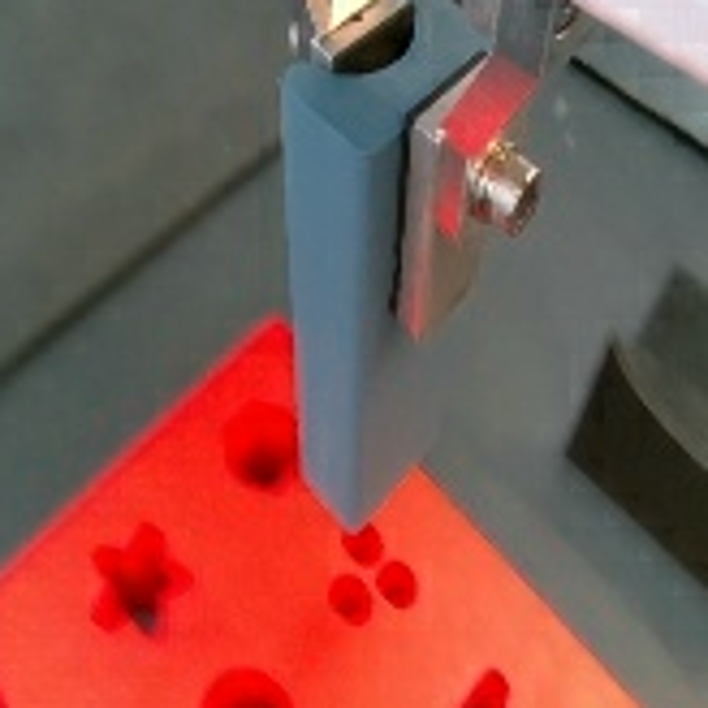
Input: What is the depth value of the point at <550, 688>?
Output: Close to 0.259 m.
Input: Tell me how far it is between the point at <248, 692> and the point at <282, 666>.
Output: 0.022 m
Input: Could you estimate how far the point at <248, 692> is from the camera?
Output: I'd say 0.268 m.
Input: how far apart the point at <550, 688> and the point at <248, 464>
Output: 0.158 m
Input: Order the point at <101, 32> and the point at <351, 92> by distance to the camera: which is closest?
Output: The closer one is the point at <351, 92>.
Input: How far is the point at <304, 239> from me, looking through this camera?
Output: I'd say 0.148 m.
Input: I'd like the distance from the camera to the point at <282, 666>.
Output: 0.258 m from the camera.
